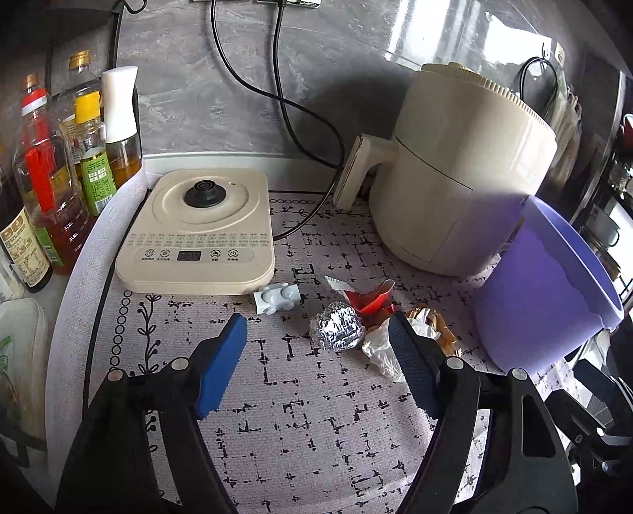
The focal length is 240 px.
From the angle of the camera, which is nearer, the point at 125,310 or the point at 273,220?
the point at 125,310

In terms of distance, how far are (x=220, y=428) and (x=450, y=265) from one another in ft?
1.026

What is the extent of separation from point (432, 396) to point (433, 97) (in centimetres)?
27.6

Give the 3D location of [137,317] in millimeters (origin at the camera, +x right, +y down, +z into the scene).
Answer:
(-170, 61, 181)

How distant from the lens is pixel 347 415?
16.5 centimetres

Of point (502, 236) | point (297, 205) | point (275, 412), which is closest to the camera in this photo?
point (275, 412)

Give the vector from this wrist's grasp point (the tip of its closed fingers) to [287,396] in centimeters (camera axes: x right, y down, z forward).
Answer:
(-2.2, 8.0, 4.0)

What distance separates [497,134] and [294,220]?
27.8 centimetres

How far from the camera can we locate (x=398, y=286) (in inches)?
11.13

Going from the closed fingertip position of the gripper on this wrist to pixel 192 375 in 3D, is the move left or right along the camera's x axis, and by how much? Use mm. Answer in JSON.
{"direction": "left", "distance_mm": 42}

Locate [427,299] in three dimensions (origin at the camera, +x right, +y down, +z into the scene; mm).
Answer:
(139, 58, 277)

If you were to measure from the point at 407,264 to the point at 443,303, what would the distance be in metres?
0.074

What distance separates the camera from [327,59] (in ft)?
0.901

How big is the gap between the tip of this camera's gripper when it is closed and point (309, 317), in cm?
10.4

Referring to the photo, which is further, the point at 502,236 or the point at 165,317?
the point at 502,236

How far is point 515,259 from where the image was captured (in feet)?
0.650

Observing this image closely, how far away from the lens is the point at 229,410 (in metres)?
0.150

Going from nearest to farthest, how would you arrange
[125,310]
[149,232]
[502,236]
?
[125,310]
[149,232]
[502,236]

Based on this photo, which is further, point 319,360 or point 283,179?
point 283,179

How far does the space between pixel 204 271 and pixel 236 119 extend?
24.5cm

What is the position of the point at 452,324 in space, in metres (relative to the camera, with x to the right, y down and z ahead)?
(0.166, 0.087, 0.254)

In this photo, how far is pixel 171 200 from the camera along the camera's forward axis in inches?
10.68

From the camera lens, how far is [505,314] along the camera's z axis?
199 mm

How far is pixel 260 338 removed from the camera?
0.665 ft

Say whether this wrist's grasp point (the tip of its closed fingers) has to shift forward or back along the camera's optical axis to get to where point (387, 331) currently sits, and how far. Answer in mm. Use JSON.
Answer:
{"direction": "forward", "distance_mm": 50}

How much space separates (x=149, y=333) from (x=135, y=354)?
0.025m

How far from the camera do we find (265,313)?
0.222 m
